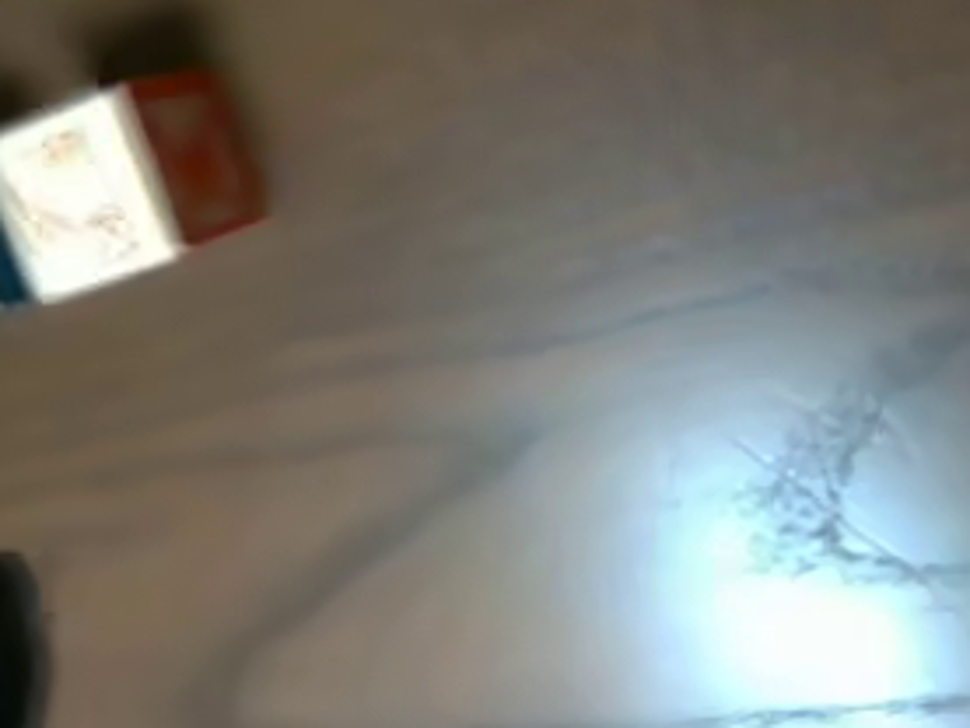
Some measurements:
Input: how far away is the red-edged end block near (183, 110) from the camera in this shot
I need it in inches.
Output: 7.9 inches
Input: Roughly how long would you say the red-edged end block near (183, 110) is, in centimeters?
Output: 2.9 centimeters
